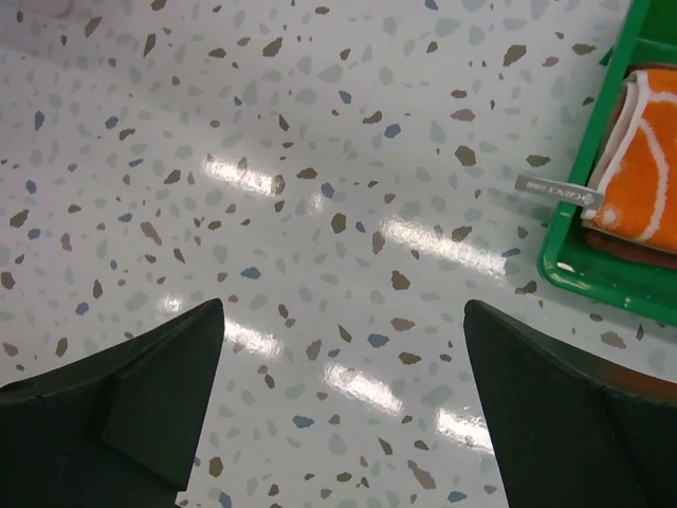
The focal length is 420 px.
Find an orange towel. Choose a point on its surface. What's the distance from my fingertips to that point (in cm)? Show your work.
Where the fingertips would meet: at (342, 310), depth ~ 14.9 cm
Orange towel: at (636, 169), depth ~ 29.5 cm
Ahead = object depth - fingertip depth = 29.5 - 14.9 = 14.6 cm
Right of the fingertips ~ 20.9 cm
Down from the fingertips ~ -8.3 cm
Total distance = sqrt(ahead**2 + right**2 + down**2) = sqrt(14.6**2 + 20.9**2 + (-8.3)**2) = 26.8 cm
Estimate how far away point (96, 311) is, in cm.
42.2
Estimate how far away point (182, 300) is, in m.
0.41
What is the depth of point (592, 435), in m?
0.07
